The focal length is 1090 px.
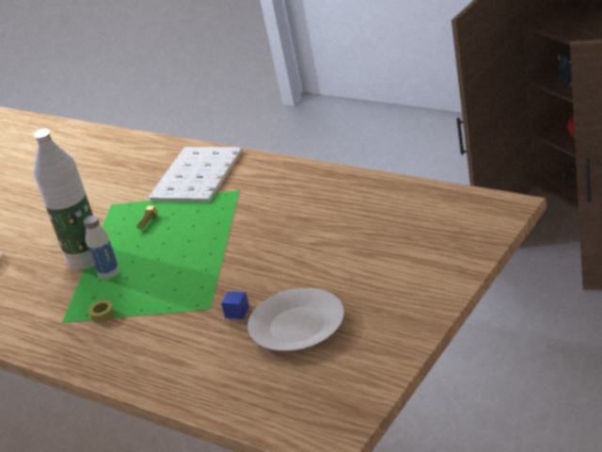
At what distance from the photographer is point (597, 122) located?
8.778ft

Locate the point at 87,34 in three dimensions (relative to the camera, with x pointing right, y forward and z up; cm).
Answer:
(-101.6, 520.7, 91.3)

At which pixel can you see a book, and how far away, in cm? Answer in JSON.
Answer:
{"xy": [196, 174], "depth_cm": 255.7}

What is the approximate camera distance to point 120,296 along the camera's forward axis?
2.224 metres

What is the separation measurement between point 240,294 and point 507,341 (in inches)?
40.43

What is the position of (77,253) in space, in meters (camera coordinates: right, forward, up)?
(-0.473, 2.310, -0.059)

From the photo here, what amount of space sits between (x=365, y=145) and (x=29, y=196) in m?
1.506

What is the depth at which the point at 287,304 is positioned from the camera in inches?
82.11

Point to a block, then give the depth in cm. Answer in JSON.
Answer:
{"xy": [235, 305], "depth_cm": 207.0}

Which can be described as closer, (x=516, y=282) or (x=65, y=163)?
(x=65, y=163)

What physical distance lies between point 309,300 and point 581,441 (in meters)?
0.854

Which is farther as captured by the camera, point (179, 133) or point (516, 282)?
point (179, 133)

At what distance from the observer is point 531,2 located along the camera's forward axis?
3112 mm

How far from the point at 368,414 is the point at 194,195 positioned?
0.848 meters

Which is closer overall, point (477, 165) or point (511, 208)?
point (511, 208)

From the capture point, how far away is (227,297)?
6.859 ft

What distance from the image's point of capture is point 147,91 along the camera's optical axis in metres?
4.549

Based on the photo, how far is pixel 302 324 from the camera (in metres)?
2.035

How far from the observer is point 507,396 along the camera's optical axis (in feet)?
8.832
